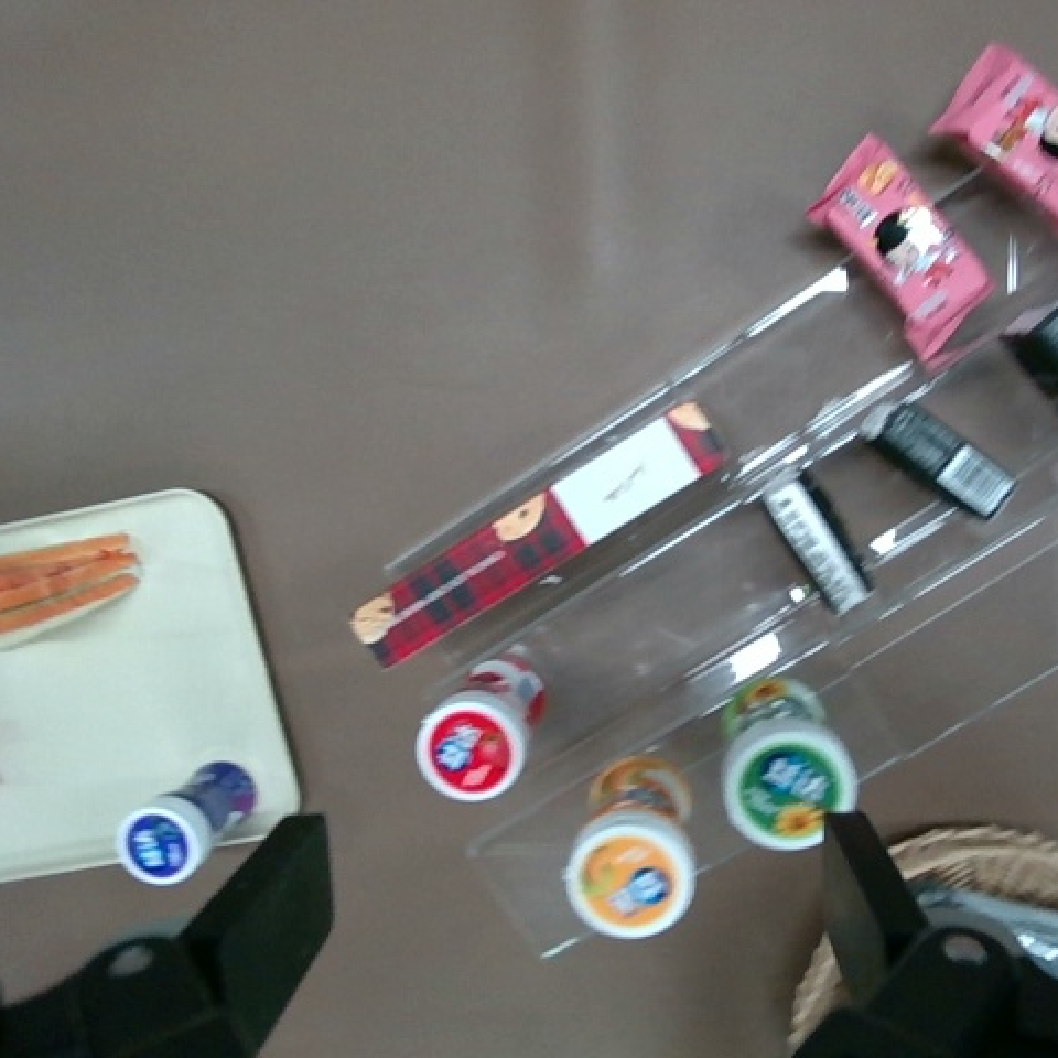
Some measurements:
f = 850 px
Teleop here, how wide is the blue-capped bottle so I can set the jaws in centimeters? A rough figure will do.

Around 5 cm, I'd say.

